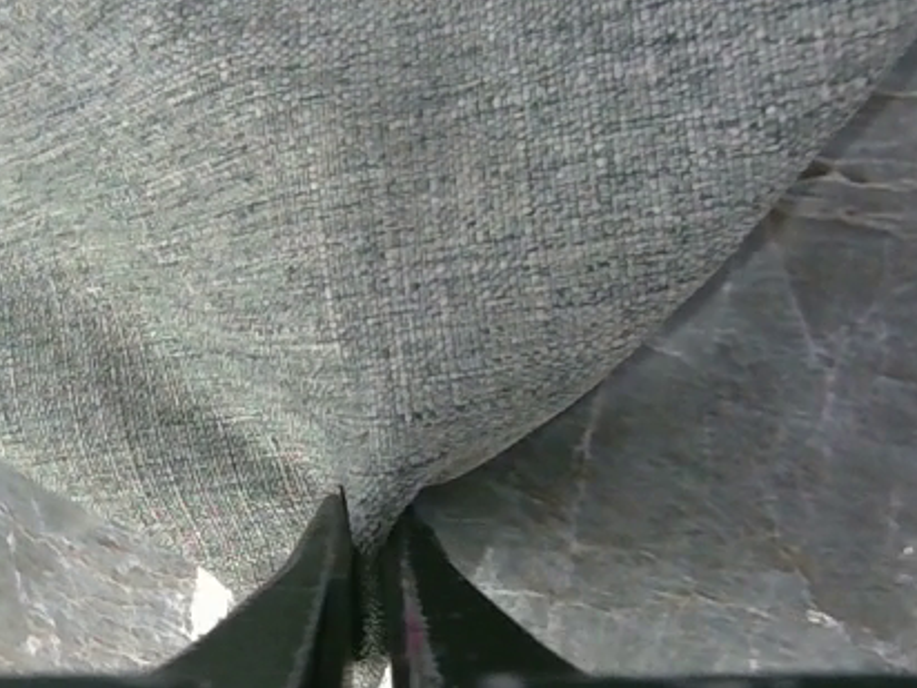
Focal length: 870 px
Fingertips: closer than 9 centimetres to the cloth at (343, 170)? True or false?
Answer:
true
